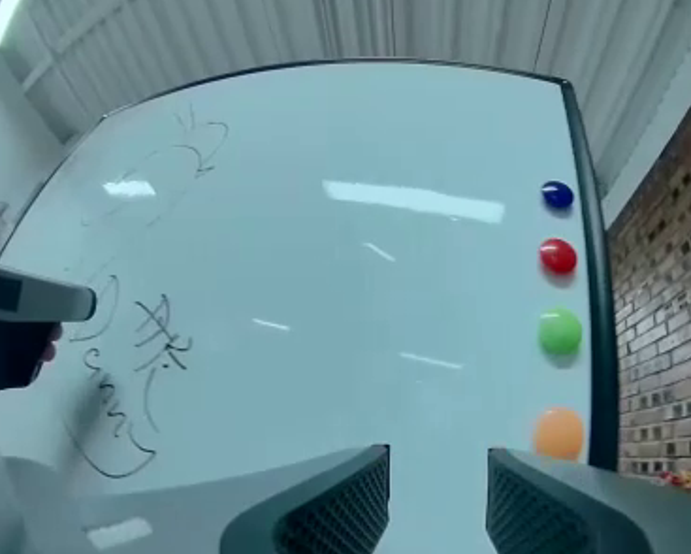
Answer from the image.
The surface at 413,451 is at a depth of 12.9 centimeters.
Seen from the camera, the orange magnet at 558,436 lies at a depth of 10.3 centimeters.
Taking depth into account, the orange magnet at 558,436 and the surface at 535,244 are 13.0 centimeters apart.
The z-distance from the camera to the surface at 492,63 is 117.3 centimeters.
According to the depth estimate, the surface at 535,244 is 17.0 centimeters from the camera.
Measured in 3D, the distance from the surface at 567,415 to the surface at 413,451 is 8.7 centimeters.
